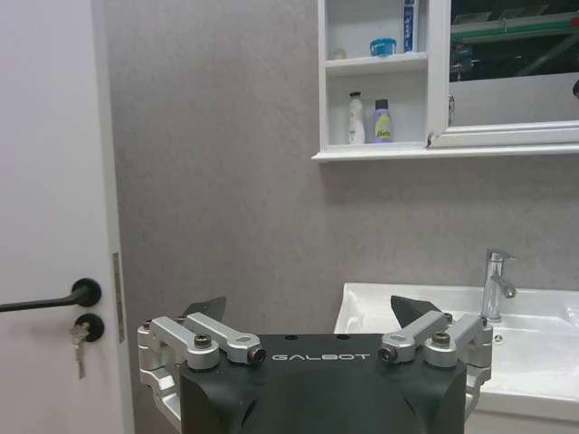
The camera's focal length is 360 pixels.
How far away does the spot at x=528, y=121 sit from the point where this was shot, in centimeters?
86.4 cm

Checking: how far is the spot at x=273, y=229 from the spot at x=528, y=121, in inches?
28.8 in

